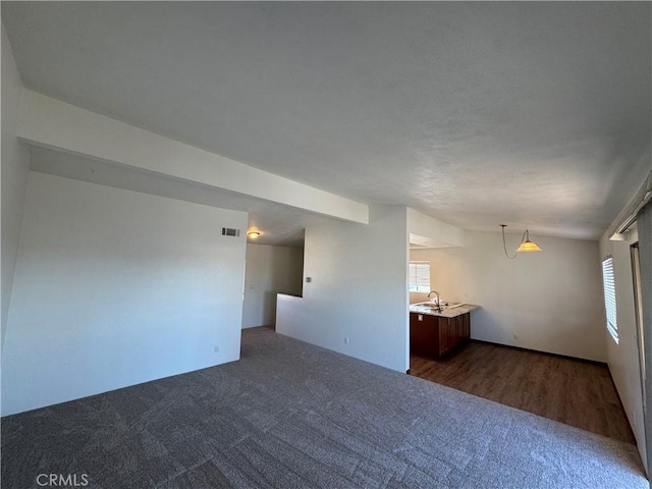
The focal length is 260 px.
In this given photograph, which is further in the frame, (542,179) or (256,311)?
(256,311)

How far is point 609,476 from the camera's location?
2.18 metres

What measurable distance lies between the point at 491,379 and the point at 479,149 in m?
3.84

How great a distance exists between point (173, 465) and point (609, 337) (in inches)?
248

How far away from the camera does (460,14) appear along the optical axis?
3.21 feet

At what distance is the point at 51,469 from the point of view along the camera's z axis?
6.81 feet

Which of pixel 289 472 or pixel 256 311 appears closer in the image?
pixel 289 472

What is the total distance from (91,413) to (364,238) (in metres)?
4.38

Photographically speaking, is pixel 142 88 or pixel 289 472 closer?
pixel 142 88

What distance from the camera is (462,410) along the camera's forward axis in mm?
3158

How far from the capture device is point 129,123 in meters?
2.27

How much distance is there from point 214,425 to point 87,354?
6.30 feet

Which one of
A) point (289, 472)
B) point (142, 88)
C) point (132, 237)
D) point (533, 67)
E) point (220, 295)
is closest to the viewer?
point (533, 67)

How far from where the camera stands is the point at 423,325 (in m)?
5.21

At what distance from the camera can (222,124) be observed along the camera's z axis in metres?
2.13

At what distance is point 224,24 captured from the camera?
3.81 feet

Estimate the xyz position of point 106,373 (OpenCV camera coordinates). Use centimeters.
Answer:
(-278, 163, 335)

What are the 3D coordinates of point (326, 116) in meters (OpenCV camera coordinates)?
(0.00, -0.90, 1.86)

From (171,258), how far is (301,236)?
358 centimetres

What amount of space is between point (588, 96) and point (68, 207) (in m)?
4.77

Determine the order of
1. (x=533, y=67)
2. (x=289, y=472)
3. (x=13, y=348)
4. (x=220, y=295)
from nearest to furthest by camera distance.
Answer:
1. (x=533, y=67)
2. (x=289, y=472)
3. (x=13, y=348)
4. (x=220, y=295)

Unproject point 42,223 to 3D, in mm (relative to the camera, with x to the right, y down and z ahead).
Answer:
(-3234, -238, 3014)

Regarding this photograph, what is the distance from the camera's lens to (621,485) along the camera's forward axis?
6.84ft
